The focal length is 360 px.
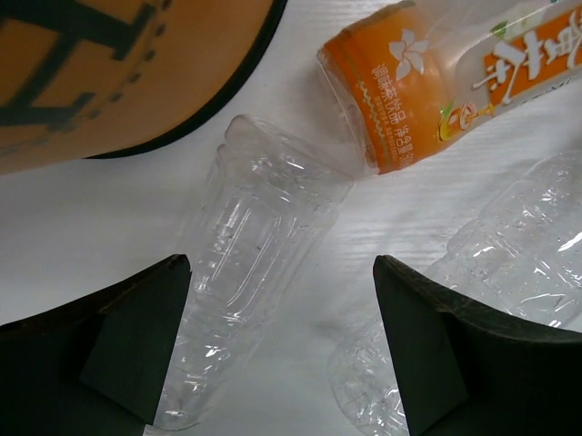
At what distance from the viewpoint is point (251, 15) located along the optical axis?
0.474ft

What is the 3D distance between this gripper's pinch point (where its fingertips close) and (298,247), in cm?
6.5

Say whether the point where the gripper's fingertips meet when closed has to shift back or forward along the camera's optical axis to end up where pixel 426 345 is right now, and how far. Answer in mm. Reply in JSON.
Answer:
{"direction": "back", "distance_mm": 57}

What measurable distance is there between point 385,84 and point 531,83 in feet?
0.185

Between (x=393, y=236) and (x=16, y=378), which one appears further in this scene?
(x=393, y=236)

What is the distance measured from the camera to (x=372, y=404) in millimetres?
248

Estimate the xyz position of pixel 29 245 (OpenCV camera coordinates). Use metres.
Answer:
(-0.166, 0.014, 0.221)

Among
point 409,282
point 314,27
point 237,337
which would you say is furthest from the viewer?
point 237,337

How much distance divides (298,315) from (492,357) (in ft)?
0.570

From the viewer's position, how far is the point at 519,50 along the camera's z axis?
0.124 meters

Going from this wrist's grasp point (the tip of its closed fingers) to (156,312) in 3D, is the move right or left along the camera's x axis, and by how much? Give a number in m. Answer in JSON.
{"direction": "left", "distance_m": 0.039}

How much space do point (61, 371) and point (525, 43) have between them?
166mm

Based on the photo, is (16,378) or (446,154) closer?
(16,378)

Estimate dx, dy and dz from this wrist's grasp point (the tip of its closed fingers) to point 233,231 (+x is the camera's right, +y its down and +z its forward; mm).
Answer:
(-30, -11, 63)

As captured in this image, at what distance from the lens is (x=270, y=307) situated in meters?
0.227

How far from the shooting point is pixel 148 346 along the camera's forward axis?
10.9cm

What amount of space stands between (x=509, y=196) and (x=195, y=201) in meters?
0.179

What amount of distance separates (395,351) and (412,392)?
0.061 ft

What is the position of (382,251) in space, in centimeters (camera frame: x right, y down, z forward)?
(5.3, 1.7, 21.3)

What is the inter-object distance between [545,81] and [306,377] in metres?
0.212

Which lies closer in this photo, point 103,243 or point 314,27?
point 314,27

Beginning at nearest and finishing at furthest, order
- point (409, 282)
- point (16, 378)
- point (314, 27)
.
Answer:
point (16, 378), point (409, 282), point (314, 27)

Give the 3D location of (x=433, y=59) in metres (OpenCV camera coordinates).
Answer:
(0.049, -0.057, 0.123)

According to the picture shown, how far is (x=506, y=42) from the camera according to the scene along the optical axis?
0.123 metres

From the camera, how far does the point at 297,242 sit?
0.699 ft

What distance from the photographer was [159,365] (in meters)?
0.118

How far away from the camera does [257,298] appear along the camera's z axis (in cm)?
22.6
